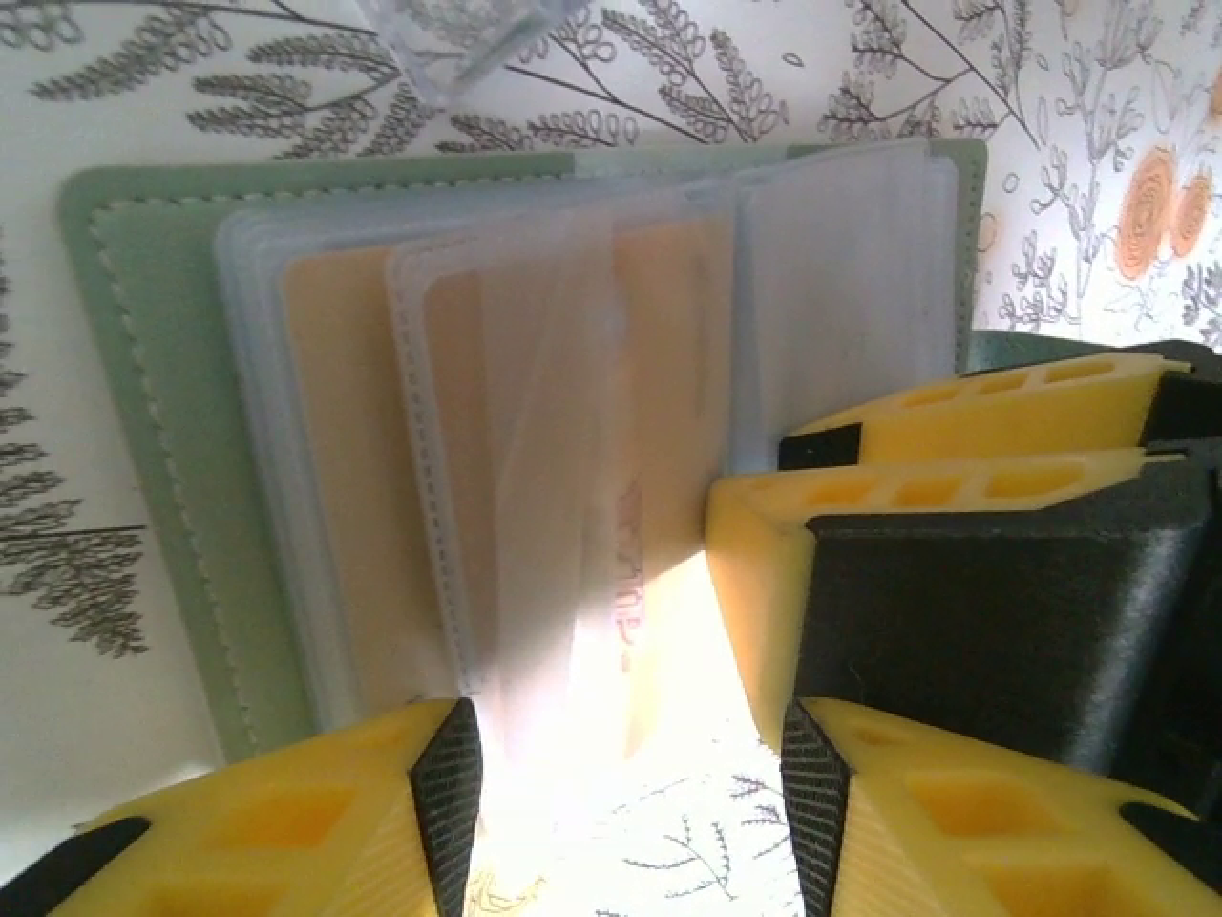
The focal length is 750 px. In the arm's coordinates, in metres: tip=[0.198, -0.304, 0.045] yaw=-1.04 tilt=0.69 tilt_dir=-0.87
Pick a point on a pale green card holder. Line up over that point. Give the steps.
Pale green card holder: at (144, 402)
Where the gripper would land: (536, 655)
Gap right in the image ≈ -0.040 m
Gap up in the image ≈ 0.044 m
Image right, in the arm's axes = (cos(yaw), sin(yaw)) = (cos(-1.04), sin(-1.04)) = (0.506, -0.862)
Image up, in the arm's axes = (-sin(yaw), cos(yaw)) = (0.862, 0.506)
Move = gap right × image right + gap up × image up = -0.040 × (0.506, -0.862) + 0.044 × (0.862, 0.506) = (0.018, 0.057) m
New position = tip + move = (0.198, -0.304) + (0.018, 0.057) = (0.216, -0.247) m
Length of the move = √(0.018² + 0.057²) = 0.060 m
Lined up before the move (within 0.02 m)? 0.060 ≥ 0.02, so no
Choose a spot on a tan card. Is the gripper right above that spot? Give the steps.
Tan card: at (363, 478)
Where the gripper would land: (536, 655)
Gap right in the image ≈ -0.021 m
Gap up in the image ≈ 0.033 m
Image right, in the arm's axes = (cos(yaw), sin(yaw)) = (cos(-1.04), sin(-1.04)) = (0.506, -0.862)
Image up, in the arm's axes = (-sin(yaw), cos(yaw)) = (0.862, 0.506)
Move = gap right × image right + gap up × image up = -0.021 × (0.506, -0.862) + 0.033 × (0.862, 0.506) = (0.018, 0.035) m
New position = tip + move = (0.198, -0.304) + (0.018, 0.035) = (0.216, -0.269) m
Length of the move = √(0.018² + 0.035²) = 0.039 m
Lined up (within 0.02 m)? 0.039 ≥ 0.02, so no
